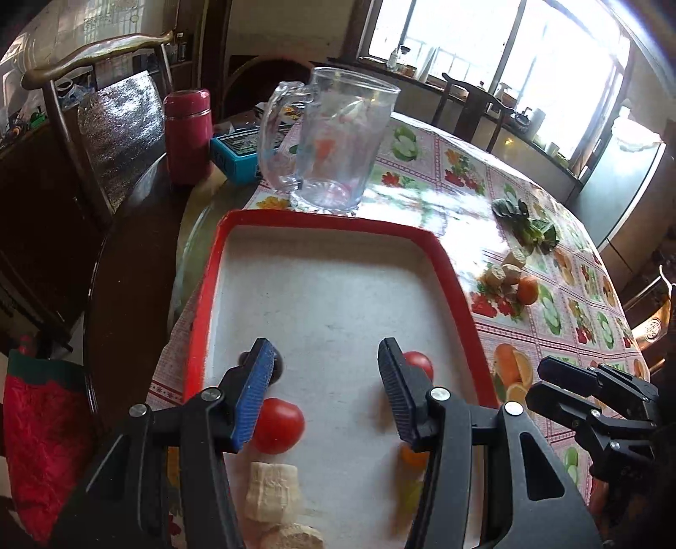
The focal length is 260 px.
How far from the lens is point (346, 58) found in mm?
1121

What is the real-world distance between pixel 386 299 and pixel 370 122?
0.155m

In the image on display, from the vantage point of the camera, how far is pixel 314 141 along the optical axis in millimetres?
207

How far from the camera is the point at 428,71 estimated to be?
109.2 cm

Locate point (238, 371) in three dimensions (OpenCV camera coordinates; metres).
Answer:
(-0.033, 0.036, 0.091)

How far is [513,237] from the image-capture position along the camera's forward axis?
1.140 feet

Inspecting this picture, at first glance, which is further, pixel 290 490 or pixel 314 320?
pixel 314 320

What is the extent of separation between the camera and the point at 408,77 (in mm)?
1125

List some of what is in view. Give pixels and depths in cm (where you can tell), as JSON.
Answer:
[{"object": "dark plum", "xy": [276, 366]}, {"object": "red-rimmed tray", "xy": [213, 271], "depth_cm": 18.0}, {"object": "fruit-print worktop", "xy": [426, 169], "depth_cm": 37.0}, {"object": "tomato", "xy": [279, 426], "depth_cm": 12.1}]

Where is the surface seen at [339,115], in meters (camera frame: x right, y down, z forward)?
(0.012, -0.131, 0.184)

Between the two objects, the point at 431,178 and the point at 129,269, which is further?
the point at 431,178

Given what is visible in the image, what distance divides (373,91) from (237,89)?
170.5cm

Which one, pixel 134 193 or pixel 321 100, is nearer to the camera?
pixel 321 100

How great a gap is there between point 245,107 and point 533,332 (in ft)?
6.075

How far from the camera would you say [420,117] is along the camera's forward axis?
4.040 ft

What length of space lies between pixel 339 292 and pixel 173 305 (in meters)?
0.138

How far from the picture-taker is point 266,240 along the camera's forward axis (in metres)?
0.224

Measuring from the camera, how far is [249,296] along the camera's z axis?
0.639 feet
